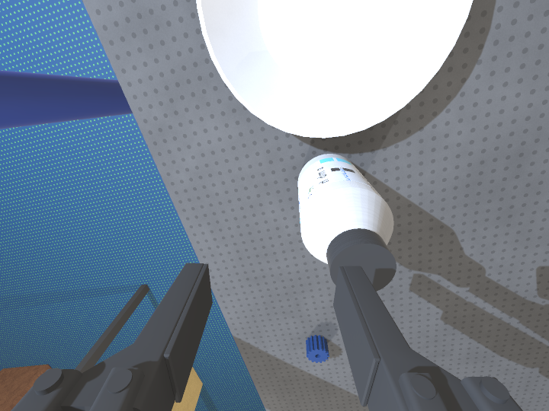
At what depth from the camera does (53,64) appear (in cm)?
99.6

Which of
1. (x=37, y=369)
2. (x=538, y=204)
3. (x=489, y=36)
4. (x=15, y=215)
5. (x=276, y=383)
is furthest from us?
(x=37, y=369)

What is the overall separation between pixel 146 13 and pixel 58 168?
55.83 inches

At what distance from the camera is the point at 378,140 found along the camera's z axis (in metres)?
0.202

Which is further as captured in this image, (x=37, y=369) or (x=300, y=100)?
(x=37, y=369)

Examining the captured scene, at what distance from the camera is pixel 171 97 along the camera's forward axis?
0.199 m

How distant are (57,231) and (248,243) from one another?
5.378 ft

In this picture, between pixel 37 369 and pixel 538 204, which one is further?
pixel 37 369

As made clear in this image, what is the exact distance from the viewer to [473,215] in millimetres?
225

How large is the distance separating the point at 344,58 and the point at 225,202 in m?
0.157

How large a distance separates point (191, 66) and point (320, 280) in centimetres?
24.1

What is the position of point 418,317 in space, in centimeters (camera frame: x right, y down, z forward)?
(17.0, 13.3, 28.3)

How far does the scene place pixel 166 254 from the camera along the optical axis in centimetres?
137.9

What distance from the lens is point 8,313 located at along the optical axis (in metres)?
1.692

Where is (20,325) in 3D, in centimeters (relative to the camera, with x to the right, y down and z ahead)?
(-184.9, 87.3, 174.1)

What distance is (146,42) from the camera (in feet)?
0.601

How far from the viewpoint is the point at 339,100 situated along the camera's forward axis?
182 millimetres
